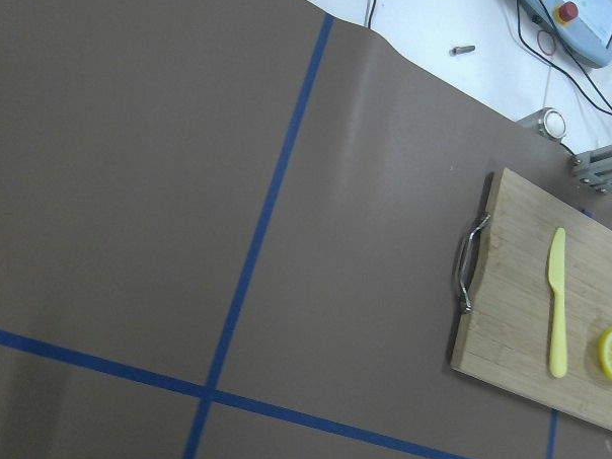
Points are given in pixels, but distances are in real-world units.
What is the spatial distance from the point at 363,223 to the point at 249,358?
17.5cm

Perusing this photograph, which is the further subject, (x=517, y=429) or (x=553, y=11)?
(x=553, y=11)

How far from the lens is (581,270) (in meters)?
0.57

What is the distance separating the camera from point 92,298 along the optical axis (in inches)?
14.75

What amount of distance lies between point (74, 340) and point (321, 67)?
345mm

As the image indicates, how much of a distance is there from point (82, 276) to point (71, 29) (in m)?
0.21

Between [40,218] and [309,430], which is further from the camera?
[309,430]

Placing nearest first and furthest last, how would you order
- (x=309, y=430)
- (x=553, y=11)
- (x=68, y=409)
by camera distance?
(x=68, y=409) → (x=309, y=430) → (x=553, y=11)

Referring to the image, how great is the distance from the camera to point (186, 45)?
0.44 metres

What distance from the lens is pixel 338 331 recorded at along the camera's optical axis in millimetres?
454

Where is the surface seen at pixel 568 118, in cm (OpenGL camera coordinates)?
(43.2, 18.3, -77.7)

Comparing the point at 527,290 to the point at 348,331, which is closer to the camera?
the point at 348,331

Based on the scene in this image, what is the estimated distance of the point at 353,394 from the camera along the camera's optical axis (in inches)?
17.71

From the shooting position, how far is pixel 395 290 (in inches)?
19.06

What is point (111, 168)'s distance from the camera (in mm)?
395

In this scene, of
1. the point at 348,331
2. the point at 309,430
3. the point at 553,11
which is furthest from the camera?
the point at 553,11

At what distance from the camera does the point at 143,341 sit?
0.39 meters

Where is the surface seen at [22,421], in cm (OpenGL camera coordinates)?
(-21.0, -14.2, -34.5)

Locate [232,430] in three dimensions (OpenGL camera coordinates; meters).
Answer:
(-0.063, -0.173, -0.402)

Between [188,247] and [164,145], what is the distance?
0.09m

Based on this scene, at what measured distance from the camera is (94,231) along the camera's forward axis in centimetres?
38.2

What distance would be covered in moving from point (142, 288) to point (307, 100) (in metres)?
0.24

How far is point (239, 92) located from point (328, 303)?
219 millimetres
